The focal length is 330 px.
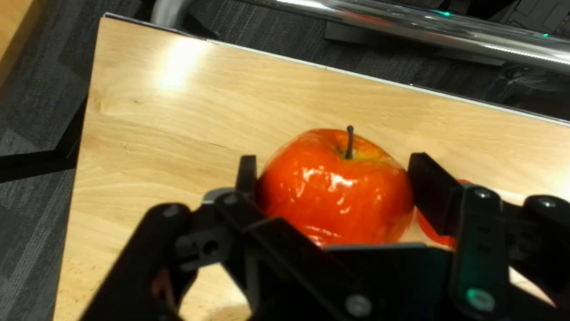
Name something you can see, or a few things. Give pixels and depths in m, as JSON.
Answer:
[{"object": "metal rail", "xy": [401, 23], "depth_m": 0.269}]

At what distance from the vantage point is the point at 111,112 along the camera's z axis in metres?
0.29

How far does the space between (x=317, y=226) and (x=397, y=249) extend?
45 millimetres

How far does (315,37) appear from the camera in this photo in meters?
0.98

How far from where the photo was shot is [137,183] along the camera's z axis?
0.28m

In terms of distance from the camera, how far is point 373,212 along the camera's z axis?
0.13 metres

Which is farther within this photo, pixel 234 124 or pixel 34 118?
pixel 34 118

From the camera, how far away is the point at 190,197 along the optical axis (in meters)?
0.28

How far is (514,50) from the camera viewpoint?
256 mm

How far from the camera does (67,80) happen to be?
43.22 inches

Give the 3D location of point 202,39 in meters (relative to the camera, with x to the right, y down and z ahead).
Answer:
(-0.069, -0.101, 0.270)

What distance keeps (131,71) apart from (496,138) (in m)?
0.29

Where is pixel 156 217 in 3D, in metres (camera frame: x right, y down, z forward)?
(-0.041, 0.018, 0.104)

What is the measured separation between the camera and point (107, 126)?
287mm

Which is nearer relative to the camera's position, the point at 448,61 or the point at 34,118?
the point at 448,61

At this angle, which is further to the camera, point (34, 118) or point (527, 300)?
point (34, 118)

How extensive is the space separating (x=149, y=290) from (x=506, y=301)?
78mm

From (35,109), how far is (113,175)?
1.11 meters
